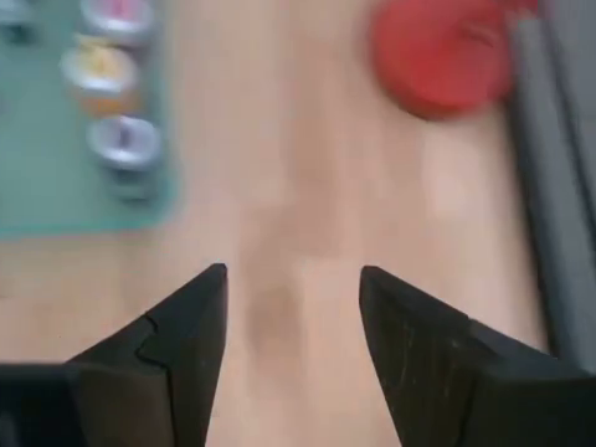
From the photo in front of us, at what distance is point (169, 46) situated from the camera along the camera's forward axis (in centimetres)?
32.7

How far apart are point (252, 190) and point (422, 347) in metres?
0.265

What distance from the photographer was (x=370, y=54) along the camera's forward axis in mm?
392

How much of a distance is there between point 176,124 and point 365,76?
0.601 ft

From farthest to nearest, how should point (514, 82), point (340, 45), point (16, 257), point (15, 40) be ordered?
point (514, 82)
point (340, 45)
point (15, 40)
point (16, 257)

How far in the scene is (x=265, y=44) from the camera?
0.357m

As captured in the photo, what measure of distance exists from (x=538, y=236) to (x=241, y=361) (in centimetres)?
31.0

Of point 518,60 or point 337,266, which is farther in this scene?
point 518,60

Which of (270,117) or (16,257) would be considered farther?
(270,117)

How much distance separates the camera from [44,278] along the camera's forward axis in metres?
0.267

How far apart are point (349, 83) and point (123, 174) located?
0.231 metres

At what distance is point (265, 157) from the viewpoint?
13.33 inches

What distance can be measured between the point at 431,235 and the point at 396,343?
30.8cm

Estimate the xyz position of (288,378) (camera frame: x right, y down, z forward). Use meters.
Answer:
(-0.008, 0.119, 0.313)

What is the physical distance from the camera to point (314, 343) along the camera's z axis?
325mm

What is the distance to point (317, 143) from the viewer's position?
1.171 ft

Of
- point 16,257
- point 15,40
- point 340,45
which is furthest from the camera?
point 340,45

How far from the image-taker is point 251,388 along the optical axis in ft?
0.992

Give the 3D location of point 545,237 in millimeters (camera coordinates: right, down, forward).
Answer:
(236, 14, 413)

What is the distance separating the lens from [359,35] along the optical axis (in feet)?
1.287

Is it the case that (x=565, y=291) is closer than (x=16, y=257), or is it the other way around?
(x=16, y=257)

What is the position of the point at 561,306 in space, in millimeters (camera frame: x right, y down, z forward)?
(244, 77, 402)
